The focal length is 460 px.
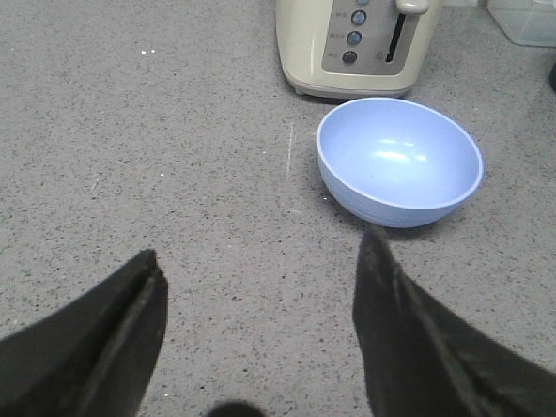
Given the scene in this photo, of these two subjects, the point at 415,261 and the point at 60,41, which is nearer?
the point at 415,261

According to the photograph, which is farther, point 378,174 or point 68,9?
point 68,9

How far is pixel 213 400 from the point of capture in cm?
29.1

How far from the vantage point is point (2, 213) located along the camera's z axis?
370 mm

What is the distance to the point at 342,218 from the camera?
39.6 centimetres

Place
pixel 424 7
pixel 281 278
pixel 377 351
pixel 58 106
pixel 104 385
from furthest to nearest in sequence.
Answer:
pixel 58 106
pixel 424 7
pixel 281 278
pixel 377 351
pixel 104 385

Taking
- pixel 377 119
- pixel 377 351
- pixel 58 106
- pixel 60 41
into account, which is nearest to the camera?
pixel 377 351

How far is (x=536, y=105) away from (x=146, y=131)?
0.431 m

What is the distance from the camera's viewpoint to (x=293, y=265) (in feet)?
1.181

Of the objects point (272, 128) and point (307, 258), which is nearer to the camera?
point (307, 258)

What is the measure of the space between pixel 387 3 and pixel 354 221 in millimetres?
197

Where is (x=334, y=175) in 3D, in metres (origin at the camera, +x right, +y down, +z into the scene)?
(0.043, -0.025, 0.349)

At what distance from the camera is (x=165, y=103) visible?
1.568 feet

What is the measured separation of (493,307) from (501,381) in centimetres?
31.5

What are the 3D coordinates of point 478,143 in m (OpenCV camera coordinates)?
(0.205, -0.067, 0.476)

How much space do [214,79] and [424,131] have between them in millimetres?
238

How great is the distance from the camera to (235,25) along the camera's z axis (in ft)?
1.957

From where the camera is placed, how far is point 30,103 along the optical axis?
1.508ft

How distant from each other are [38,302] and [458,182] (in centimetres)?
33.0

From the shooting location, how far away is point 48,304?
0.323 metres

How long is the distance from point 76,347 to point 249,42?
551 mm

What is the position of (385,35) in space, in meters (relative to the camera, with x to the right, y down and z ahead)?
(0.101, -0.164, 0.433)

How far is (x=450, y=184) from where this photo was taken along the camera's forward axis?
0.392m
